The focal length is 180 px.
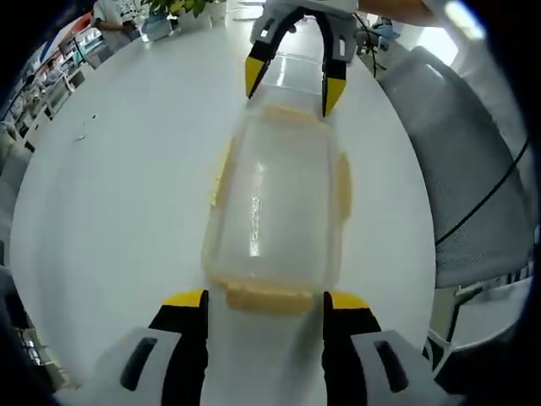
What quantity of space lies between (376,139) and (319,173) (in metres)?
0.120

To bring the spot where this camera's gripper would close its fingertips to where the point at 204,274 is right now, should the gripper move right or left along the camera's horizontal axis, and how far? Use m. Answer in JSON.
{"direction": "left", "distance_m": 0.050}

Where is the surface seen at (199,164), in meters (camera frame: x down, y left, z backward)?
(-0.044, 0.069, -0.166)

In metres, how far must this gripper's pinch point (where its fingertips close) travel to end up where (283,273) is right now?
0.020

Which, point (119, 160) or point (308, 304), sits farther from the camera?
point (119, 160)

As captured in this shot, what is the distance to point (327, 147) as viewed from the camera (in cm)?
18.3

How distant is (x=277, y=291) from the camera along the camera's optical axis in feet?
0.436

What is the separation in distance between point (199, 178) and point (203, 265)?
0.265ft

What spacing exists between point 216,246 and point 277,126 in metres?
0.143

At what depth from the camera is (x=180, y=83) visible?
218mm

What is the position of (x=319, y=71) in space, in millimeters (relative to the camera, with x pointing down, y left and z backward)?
(-258, -96, -252)

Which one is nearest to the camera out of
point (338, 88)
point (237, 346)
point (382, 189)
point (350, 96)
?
point (237, 346)

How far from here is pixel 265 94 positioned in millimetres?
209

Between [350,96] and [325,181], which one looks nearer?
[325,181]

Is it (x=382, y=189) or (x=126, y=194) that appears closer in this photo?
(x=126, y=194)

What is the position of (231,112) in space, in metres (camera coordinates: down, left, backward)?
(-0.117, 0.046, -0.192)

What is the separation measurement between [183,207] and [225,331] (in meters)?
0.115

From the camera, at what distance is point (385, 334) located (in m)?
0.053

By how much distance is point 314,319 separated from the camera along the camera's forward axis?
0.126 m

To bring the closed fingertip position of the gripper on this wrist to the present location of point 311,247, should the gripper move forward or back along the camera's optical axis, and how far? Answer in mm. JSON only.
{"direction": "forward", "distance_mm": 22}

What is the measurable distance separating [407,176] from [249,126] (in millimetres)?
216

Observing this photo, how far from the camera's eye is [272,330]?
121mm

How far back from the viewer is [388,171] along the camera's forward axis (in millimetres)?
184

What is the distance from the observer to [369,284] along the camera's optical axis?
0.454ft

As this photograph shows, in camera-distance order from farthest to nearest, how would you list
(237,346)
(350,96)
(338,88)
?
(350,96) → (338,88) → (237,346)

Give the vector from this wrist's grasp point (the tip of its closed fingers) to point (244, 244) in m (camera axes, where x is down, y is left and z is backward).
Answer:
(-0.021, 0.017, -0.019)

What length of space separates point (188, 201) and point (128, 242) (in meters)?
0.078
